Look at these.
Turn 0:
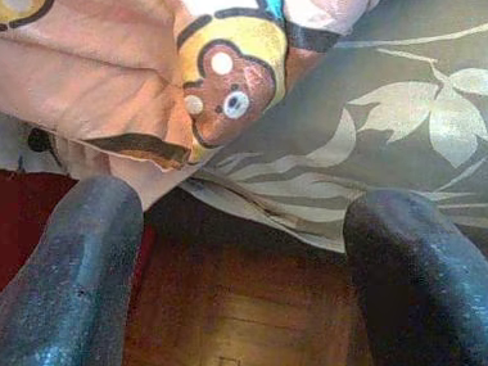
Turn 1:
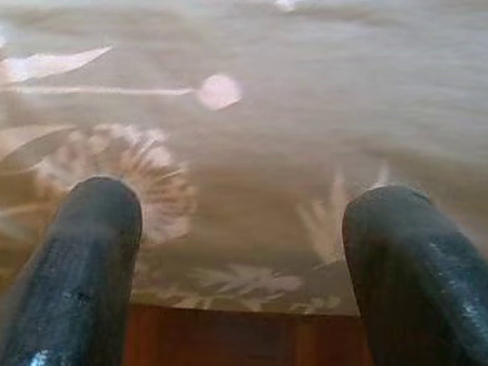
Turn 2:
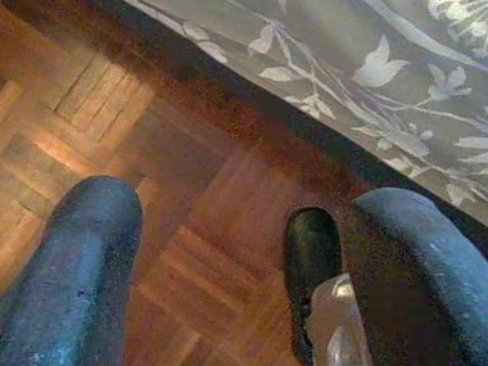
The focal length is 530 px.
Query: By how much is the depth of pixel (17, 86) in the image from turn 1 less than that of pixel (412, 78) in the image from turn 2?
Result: 8.2 centimeters
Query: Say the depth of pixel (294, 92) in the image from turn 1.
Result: around 27.5 centimeters
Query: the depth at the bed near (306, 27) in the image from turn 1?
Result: around 28.3 centimeters
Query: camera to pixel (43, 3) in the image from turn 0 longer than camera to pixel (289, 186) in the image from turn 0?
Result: no
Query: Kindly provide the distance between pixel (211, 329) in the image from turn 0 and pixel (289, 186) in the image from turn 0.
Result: around 34.3 centimeters
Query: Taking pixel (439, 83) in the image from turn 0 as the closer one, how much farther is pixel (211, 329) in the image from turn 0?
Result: around 36.4 centimeters
